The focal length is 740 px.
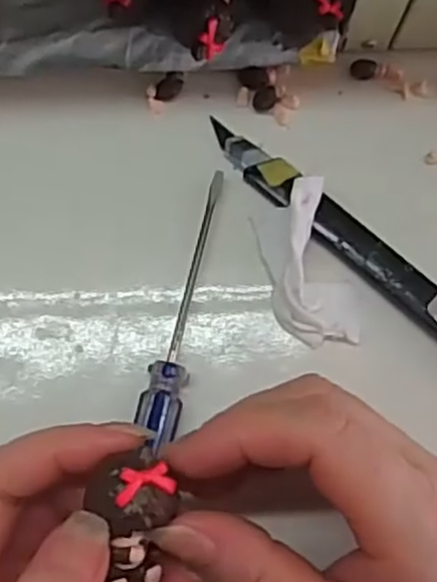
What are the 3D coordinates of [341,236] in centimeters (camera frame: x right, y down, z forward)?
(4.7, -2.1, 27.8)

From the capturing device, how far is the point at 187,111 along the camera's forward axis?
0.976ft

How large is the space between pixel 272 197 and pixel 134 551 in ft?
0.473

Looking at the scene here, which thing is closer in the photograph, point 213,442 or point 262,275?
point 213,442

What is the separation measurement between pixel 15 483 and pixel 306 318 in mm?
121

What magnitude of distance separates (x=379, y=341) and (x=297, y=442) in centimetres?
10.0

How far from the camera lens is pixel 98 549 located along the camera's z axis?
0.623 ft

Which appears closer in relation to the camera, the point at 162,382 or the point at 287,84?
the point at 162,382

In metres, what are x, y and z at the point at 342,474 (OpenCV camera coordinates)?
(0.032, 0.047, 0.188)

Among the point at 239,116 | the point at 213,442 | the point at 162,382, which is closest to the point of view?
the point at 213,442

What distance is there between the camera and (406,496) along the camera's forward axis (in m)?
0.188

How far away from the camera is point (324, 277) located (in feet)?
0.926

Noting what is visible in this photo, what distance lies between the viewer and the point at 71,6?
0.290 metres

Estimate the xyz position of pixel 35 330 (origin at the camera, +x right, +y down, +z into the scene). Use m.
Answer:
(-0.068, 0.015, 0.277)

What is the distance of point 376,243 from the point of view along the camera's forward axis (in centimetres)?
28.0

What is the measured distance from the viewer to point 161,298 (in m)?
0.282

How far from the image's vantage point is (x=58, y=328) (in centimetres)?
27.8

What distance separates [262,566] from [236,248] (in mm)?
128

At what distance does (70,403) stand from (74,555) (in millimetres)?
89

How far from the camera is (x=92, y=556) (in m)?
0.189

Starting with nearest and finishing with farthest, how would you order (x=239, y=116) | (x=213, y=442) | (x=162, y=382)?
(x=213, y=442) < (x=162, y=382) < (x=239, y=116)

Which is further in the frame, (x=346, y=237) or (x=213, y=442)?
(x=346, y=237)

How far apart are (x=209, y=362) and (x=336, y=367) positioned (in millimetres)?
48
